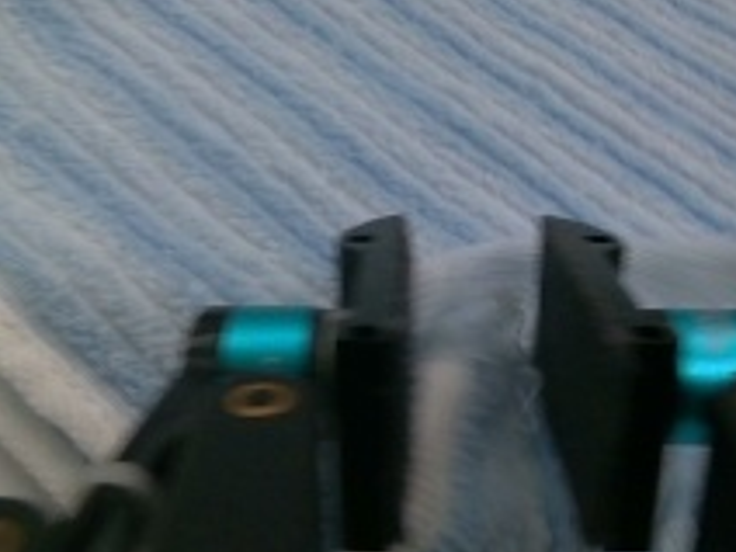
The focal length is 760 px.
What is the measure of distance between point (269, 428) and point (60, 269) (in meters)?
0.070

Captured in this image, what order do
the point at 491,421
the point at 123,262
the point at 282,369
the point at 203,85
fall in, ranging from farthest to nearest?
the point at 203,85 → the point at 123,262 → the point at 491,421 → the point at 282,369

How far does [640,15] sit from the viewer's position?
182 millimetres

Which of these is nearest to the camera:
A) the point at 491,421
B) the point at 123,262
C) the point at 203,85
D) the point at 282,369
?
the point at 282,369

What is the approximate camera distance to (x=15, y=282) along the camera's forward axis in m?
0.119

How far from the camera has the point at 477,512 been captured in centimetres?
9.1

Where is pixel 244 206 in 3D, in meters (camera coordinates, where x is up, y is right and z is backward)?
(0.013, -0.022, -0.136)

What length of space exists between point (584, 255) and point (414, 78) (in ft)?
0.260

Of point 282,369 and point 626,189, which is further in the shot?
point 626,189

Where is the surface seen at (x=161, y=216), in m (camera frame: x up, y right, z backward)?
(0.010, -0.036, -0.132)

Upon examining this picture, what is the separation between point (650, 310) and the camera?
79 millimetres

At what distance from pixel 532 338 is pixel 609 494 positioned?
0.032 m

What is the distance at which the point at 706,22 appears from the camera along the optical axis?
0.185 metres

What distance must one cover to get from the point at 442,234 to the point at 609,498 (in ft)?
0.203

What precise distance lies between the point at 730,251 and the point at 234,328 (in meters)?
0.097

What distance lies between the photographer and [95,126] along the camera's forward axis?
140 mm

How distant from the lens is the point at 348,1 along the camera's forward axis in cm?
16.9

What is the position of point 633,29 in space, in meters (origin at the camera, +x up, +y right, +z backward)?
(0.060, 0.065, -0.179)

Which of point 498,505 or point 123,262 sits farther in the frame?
point 123,262

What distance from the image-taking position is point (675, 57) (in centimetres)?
17.6

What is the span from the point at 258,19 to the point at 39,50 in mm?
44

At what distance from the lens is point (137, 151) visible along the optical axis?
0.139m
